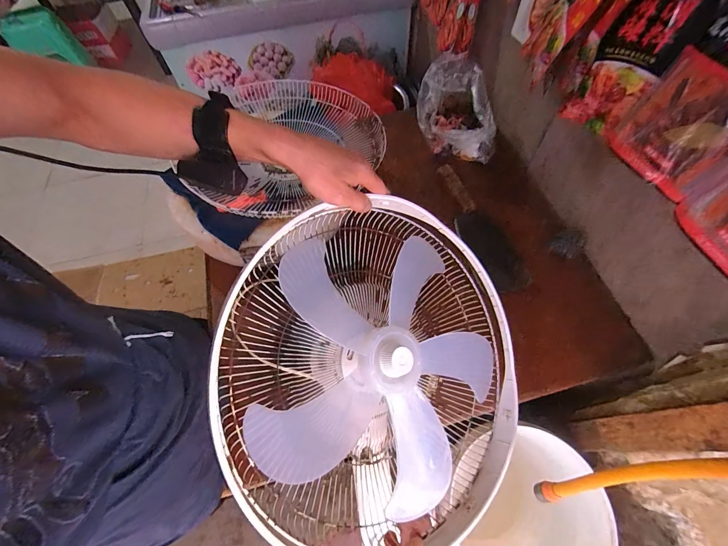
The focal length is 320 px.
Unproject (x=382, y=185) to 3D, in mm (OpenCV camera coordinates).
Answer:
(24, -116, 430)

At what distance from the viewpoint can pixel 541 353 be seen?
0.616 meters

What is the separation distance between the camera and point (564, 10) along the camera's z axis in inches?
20.22

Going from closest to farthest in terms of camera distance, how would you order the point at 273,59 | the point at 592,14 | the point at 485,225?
1. the point at 592,14
2. the point at 485,225
3. the point at 273,59

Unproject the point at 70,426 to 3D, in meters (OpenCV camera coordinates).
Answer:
(-0.236, 0.123, 0.261)

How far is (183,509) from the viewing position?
0.433 metres

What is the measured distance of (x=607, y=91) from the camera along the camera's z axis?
489 mm

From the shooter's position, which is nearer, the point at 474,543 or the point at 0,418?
the point at 0,418

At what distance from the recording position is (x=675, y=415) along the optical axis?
444 millimetres

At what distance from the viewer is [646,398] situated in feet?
1.740

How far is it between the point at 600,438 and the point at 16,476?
786 millimetres

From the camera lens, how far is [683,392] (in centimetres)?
47.1

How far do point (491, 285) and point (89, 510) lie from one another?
549mm

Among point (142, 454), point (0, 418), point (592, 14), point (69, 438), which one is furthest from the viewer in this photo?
point (592, 14)

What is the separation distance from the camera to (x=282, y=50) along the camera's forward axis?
1.252 metres

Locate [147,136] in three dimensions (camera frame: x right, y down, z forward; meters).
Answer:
(-0.235, -0.148, 0.352)

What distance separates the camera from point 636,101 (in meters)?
0.460

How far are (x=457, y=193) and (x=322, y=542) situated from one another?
691 millimetres

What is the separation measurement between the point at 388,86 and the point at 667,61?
880mm

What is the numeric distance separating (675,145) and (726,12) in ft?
0.456

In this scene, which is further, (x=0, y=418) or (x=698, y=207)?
(x=698, y=207)

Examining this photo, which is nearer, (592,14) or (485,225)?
(592,14)

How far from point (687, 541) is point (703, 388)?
28.0 cm
